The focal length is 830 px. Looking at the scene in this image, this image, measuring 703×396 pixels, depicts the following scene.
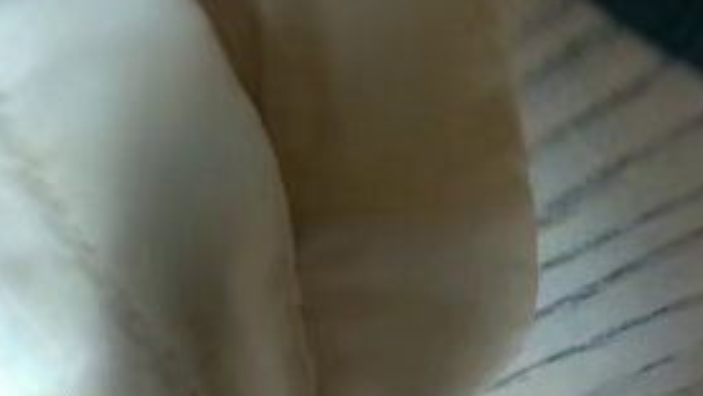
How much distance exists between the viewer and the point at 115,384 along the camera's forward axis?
15.2 centimetres

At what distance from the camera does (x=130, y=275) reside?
0.14 m

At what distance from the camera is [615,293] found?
0.15m

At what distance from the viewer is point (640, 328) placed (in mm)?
151

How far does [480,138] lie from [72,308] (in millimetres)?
79

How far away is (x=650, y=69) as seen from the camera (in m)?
0.13

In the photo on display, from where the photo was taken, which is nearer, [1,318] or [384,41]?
[384,41]

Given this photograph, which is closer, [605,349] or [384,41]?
[384,41]

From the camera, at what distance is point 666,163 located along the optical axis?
13.7 centimetres

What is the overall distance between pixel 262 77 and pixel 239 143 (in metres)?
0.01

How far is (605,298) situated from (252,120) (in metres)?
0.07

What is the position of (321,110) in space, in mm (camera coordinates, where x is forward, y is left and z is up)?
(135, 5, 14)

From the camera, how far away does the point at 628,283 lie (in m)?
0.15

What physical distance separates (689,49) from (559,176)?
28 mm

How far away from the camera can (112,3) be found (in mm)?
129

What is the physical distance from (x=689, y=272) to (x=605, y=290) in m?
0.01

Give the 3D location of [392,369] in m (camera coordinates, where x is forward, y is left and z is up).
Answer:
(0.150, -0.007, -0.032)

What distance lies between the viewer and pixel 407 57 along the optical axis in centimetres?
13.2

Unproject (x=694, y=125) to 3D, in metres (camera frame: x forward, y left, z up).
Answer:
(0.134, -0.053, 0.011)
